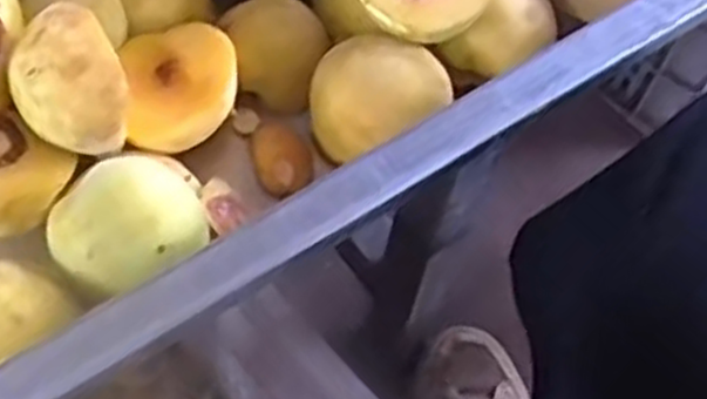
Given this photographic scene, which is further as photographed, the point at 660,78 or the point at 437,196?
the point at 660,78

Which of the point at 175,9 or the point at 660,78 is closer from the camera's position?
the point at 175,9

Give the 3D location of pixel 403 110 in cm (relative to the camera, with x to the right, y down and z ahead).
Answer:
(2.2, -3.9, 41.3)

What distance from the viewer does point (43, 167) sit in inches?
15.22

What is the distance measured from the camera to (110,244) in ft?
1.158

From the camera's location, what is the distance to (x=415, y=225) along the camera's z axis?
0.595m

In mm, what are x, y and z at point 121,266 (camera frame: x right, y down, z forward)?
(-89, 26, 354)

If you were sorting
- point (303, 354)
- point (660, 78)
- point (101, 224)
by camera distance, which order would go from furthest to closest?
point (660, 78) → point (303, 354) → point (101, 224)

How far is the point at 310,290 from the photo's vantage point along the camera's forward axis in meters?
0.803

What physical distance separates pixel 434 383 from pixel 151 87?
421mm

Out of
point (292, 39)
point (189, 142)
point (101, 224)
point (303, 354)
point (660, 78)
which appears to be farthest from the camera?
point (660, 78)

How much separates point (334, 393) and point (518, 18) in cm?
21.4

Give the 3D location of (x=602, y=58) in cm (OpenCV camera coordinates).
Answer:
(10.9, -6.2, 41.1)

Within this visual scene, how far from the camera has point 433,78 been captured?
16.48 inches

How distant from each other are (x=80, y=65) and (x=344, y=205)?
0.116 metres

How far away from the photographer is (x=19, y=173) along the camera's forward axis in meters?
0.380

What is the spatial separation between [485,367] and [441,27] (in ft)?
1.353

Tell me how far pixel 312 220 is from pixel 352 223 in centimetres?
1.8

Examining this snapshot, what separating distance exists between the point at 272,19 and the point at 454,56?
8.9 centimetres

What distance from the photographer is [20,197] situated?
0.376m

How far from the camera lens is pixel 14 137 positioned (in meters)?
0.391

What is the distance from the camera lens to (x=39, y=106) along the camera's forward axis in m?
0.364

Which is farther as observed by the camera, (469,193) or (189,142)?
(469,193)
